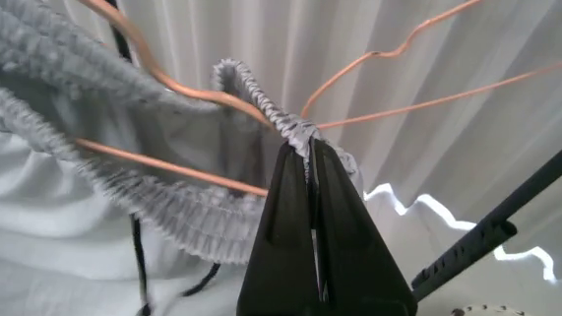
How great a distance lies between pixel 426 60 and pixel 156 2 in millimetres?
1055

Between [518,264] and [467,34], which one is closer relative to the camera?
[467,34]

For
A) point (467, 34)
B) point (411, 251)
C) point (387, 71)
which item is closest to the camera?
point (467, 34)

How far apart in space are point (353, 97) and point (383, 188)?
16.95 inches

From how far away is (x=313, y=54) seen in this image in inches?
43.88

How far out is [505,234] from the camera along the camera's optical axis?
17.36 inches

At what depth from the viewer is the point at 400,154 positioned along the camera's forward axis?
120.2 cm

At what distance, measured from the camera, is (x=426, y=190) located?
126.2 cm

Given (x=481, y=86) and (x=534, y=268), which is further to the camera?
(x=534, y=268)

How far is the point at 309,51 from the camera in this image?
111.4 centimetres

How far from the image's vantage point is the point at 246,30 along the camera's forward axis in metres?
1.18

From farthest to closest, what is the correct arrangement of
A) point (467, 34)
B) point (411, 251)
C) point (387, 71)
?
point (411, 251), point (387, 71), point (467, 34)

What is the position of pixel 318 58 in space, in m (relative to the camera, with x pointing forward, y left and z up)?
(1.119, -0.129, 0.351)

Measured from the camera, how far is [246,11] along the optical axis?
112.1 cm

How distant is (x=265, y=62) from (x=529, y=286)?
1.30 m

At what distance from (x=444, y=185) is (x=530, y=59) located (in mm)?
543

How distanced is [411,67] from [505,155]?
419mm

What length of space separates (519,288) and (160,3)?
1756 mm

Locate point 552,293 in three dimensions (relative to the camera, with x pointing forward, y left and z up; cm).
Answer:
(115.6, -99.2, -49.7)

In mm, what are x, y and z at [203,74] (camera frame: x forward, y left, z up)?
(1350, 335, 358)

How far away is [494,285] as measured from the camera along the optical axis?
3.796 ft

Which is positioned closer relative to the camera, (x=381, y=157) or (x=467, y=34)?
(x=467, y=34)

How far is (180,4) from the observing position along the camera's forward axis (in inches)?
48.03
